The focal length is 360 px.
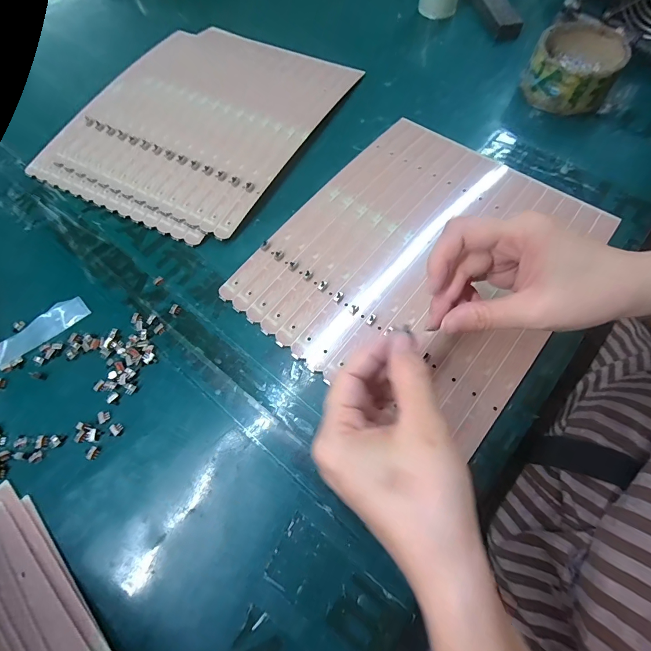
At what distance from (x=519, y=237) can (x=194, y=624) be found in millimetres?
307

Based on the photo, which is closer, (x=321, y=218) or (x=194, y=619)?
(x=194, y=619)

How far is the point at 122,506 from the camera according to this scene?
255mm

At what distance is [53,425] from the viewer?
0.281 metres

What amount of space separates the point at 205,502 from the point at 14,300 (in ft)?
0.859

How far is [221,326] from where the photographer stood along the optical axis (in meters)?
0.310

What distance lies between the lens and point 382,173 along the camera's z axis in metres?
0.365

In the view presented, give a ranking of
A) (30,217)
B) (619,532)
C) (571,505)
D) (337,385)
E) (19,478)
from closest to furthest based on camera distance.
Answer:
(337,385) < (619,532) < (19,478) < (571,505) < (30,217)

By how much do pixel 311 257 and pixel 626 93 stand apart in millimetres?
399

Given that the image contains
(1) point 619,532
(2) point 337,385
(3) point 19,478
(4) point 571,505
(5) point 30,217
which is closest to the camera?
(2) point 337,385

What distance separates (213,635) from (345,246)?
0.298 meters

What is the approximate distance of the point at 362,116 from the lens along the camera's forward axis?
1.343 ft

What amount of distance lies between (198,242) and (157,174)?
0.330 feet

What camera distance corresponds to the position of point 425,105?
0.415m

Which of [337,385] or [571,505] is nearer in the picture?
[337,385]

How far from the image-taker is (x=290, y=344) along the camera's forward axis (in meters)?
0.297

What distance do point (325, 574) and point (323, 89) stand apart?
0.478 meters

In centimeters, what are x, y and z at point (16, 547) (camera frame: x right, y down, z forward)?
(-20.9, 15.0, 24.2)

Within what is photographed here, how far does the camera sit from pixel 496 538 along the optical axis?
323 mm

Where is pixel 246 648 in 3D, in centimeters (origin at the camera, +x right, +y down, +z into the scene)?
(-4.8, 19.6, 21.7)

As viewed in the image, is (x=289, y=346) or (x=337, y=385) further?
(x=289, y=346)

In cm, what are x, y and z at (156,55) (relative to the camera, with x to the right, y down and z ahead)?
(-21.3, -34.1, 45.2)

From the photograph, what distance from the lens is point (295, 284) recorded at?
1.036 feet
